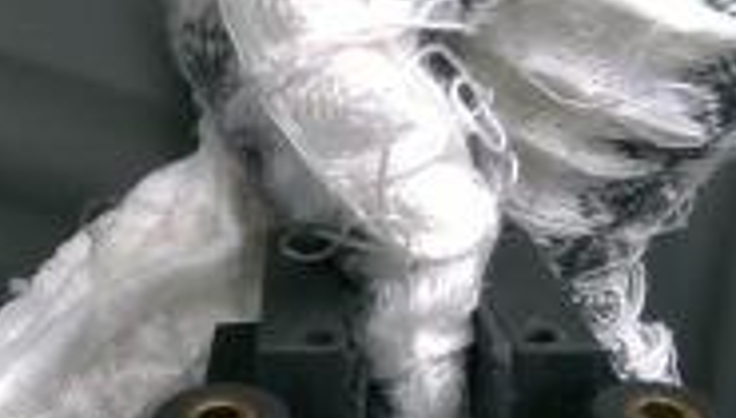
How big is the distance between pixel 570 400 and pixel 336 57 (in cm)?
3.9

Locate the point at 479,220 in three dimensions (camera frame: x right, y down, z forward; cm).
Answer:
(1.1, 0.1, 8.7)

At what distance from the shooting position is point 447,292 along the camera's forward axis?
85 millimetres

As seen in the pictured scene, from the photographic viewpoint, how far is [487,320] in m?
0.083

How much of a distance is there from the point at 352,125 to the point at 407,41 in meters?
0.011

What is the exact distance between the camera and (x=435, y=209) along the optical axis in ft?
0.278

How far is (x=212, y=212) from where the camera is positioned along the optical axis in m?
0.103

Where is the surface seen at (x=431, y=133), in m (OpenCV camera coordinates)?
(0.006, -0.007, 0.086)

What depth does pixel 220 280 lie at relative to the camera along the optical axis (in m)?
0.101

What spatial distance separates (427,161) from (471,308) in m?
0.015

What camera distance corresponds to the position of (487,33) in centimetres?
9.5

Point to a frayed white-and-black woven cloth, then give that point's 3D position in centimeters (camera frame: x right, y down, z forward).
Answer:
[435,137], at (0.7, -0.7, 8.6)

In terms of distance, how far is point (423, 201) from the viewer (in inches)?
3.33

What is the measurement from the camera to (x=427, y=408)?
85 mm
